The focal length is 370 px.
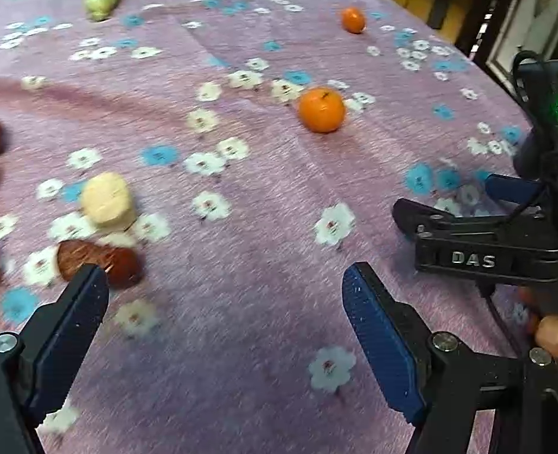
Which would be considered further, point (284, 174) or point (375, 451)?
point (284, 174)

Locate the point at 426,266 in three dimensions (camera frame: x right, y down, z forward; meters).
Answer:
(0.073, 0.021, 0.171)

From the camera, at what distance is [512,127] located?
0.349 m

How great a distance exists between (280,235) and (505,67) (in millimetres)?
2474

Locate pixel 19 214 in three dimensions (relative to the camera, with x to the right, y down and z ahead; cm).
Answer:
(-15.5, -0.2, 18.1)

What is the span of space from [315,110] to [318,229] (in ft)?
0.322

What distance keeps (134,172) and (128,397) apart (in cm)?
13.7

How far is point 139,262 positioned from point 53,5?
41.5cm

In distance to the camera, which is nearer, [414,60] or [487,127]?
[487,127]

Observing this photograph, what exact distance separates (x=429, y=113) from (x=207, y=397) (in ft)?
1.017

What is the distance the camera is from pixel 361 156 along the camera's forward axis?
0.878 ft

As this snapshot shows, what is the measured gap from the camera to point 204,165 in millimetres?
232

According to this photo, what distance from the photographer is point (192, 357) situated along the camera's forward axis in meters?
0.162

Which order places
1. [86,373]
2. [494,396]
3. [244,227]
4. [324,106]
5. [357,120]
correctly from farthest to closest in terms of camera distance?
[357,120] > [324,106] > [244,227] > [86,373] > [494,396]

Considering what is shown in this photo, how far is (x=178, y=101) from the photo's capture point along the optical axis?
24.2 centimetres

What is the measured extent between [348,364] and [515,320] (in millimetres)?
128

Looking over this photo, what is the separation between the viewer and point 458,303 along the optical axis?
0.206 m

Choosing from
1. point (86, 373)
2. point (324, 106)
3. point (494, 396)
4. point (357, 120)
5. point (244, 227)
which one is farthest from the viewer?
point (357, 120)

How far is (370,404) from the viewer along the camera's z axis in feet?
0.536

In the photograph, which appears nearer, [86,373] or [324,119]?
[86,373]

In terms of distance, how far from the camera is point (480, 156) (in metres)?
0.299

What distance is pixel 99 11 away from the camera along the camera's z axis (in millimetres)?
329

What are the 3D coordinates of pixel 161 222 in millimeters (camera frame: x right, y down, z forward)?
(-67, -2, 201)
